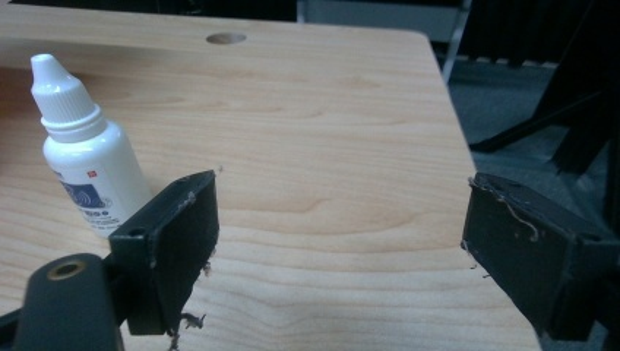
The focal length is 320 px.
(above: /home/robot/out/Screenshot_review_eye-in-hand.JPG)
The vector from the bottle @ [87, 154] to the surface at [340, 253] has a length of 11.8 cm.
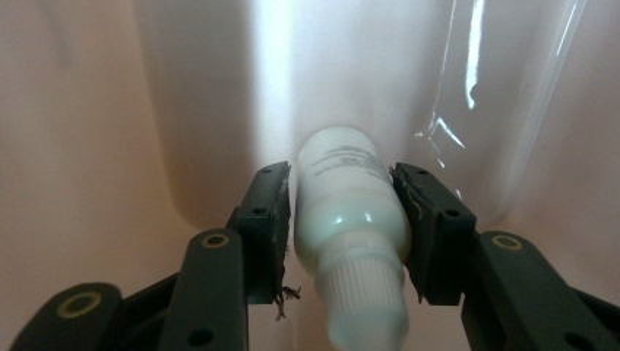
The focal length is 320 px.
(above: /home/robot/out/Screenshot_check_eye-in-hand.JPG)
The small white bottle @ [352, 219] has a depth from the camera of 7.4 cm.
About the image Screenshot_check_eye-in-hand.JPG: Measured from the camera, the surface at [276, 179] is 9.2 cm away.
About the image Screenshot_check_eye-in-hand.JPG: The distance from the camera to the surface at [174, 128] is 12.0 cm.
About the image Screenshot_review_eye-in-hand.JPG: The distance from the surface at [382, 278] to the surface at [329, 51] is 28.8 cm.
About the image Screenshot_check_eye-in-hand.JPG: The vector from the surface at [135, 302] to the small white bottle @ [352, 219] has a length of 4.8 cm.
